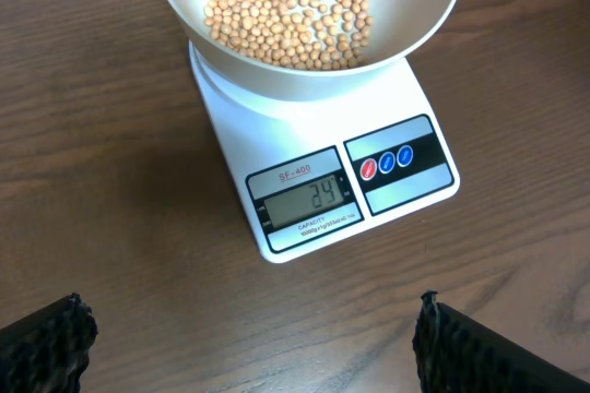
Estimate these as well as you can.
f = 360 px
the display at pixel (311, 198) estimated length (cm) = 5
